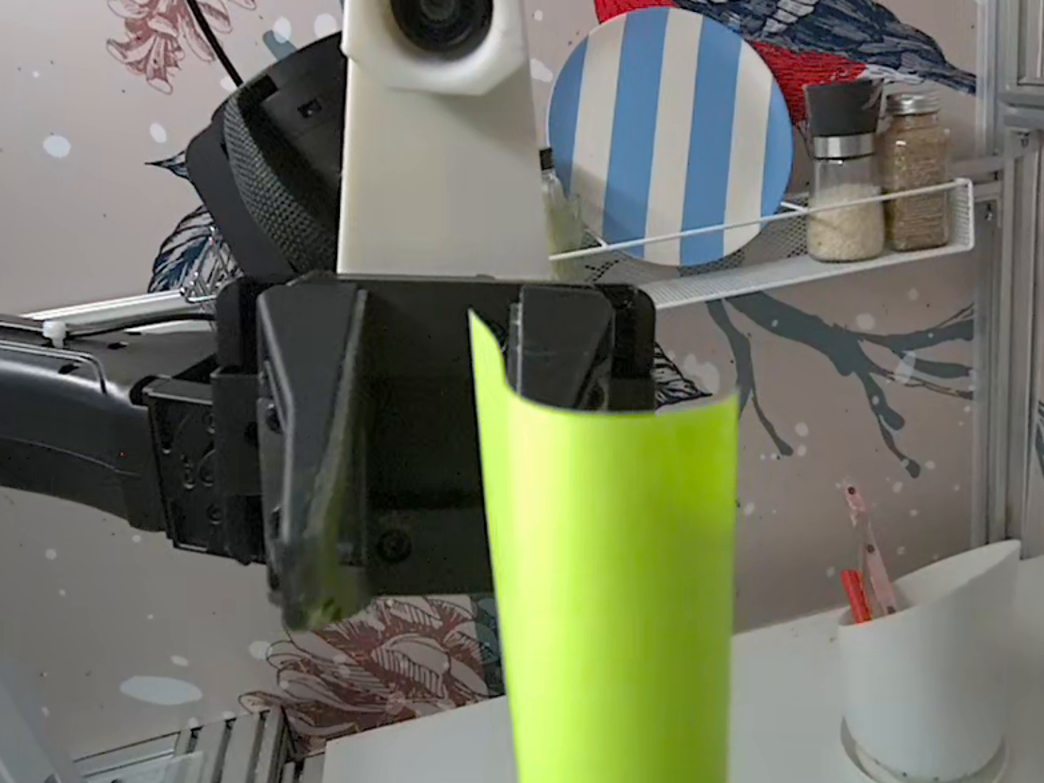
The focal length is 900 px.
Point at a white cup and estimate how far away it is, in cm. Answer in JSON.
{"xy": [927, 670], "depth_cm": 58.8}
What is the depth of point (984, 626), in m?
0.58
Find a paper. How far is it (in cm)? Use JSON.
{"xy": [607, 486], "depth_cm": 7.0}
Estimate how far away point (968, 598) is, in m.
0.57
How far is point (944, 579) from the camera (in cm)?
67.0
